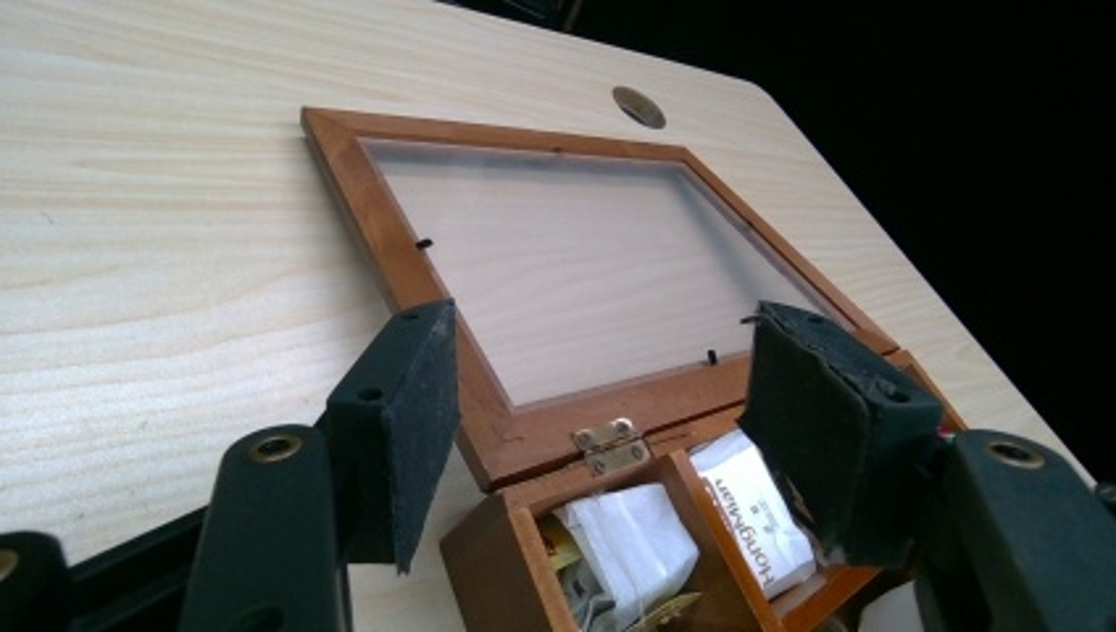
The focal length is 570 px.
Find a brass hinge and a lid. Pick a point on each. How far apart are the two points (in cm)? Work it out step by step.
Brass hinge: pixel (614, 448), depth ≈ 17.7 cm
Lid: pixel (601, 256), depth ≈ 30.2 cm
Difference in the image plane ≈ 7.3 cm
Depth difference = 30.2 - 17.7 = 12.5 cm
Total distance = √(difference in the image plane² + depth difference²) = √(7.3² + 12.5²) = 14.5 cm
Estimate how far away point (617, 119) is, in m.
0.419
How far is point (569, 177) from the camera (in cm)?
33.1
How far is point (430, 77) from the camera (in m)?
0.335
